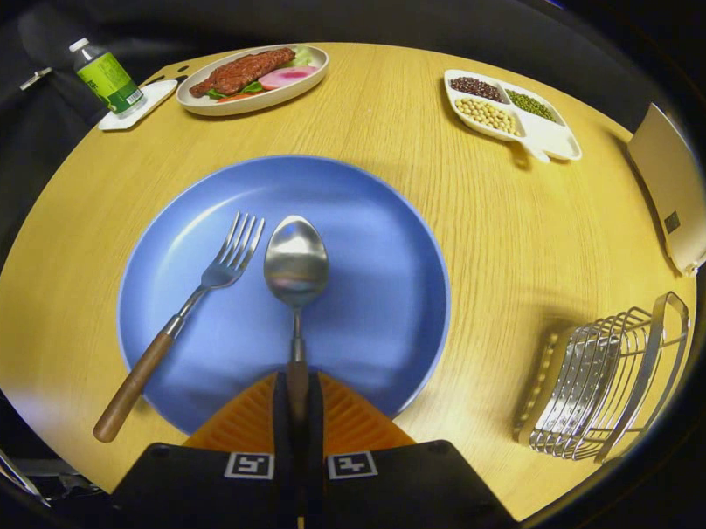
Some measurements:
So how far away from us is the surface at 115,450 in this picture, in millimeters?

roughly 123 millimeters

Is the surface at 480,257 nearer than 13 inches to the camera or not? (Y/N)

Y

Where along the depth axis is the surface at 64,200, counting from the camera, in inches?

roughly 8.9 inches

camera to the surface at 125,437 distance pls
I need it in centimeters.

roughly 13.0 centimeters

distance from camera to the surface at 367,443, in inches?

roughly 3.1 inches

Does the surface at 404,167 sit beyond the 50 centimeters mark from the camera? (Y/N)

N

